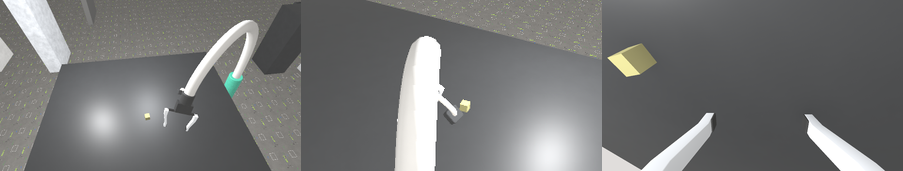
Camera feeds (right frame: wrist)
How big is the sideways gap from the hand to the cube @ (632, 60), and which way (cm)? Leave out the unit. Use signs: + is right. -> -14.2
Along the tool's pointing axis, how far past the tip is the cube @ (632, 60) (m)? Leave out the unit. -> 0.005
